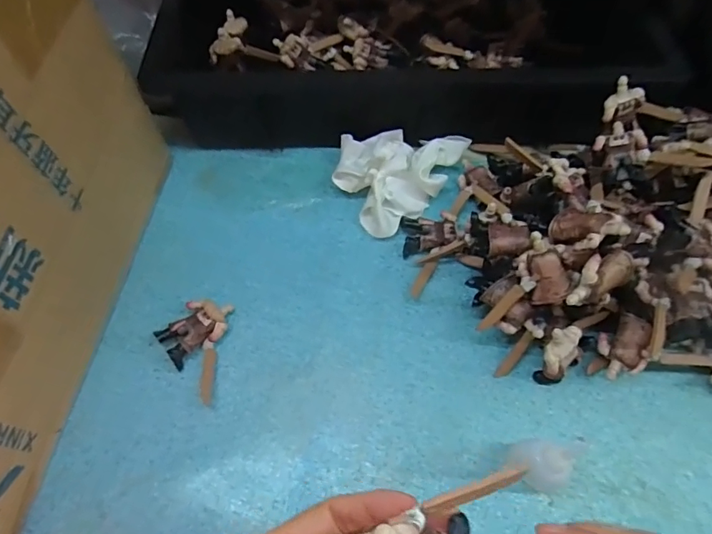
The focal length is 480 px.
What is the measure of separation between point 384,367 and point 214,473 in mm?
140

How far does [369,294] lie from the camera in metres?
0.399

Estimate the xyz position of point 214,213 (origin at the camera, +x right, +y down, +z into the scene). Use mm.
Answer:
(-128, -49, 438)

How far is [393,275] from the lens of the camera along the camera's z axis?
0.406m

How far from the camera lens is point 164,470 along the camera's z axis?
33.6cm

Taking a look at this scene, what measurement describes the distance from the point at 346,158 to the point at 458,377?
214 millimetres

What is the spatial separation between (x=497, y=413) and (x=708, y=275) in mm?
178

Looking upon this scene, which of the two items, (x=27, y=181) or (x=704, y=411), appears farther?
(x=704, y=411)

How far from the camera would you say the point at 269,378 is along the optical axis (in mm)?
368

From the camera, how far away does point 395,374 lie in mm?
368

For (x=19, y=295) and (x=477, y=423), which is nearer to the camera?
(x=19, y=295)

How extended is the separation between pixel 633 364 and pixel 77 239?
0.400 metres

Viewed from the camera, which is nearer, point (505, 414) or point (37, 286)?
point (37, 286)

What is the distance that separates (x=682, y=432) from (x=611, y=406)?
2.01 inches

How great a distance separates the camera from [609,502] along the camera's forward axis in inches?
12.74

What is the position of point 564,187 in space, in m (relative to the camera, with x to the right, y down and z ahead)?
(0.149, -0.057, 0.343)

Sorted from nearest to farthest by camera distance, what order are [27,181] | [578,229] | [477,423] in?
[27,181]
[578,229]
[477,423]

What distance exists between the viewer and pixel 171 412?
1.176 ft

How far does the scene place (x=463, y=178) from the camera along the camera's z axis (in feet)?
1.409

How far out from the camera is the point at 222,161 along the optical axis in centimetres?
46.7

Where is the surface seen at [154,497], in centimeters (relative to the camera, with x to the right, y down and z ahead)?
(-13.6, 15.5, 32.8)

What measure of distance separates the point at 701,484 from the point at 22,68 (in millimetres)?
501

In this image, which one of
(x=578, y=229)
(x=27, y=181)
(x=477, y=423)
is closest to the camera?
(x=27, y=181)
